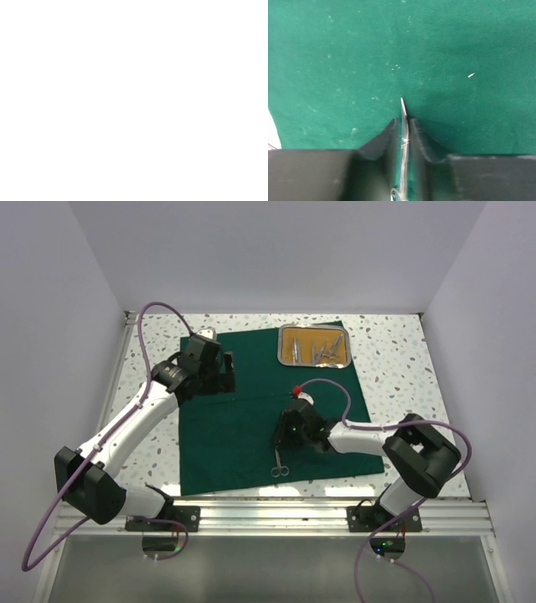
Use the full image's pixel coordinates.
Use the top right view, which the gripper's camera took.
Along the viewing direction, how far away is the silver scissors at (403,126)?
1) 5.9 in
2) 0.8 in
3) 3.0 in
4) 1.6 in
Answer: 1
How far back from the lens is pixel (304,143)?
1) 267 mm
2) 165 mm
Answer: 1
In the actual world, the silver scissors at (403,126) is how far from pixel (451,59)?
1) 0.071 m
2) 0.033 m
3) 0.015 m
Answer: 1
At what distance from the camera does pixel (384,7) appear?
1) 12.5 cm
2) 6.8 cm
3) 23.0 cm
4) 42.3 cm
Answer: 1
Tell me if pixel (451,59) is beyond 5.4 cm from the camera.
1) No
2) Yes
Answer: 2
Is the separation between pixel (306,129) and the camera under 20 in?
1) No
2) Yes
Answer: 2
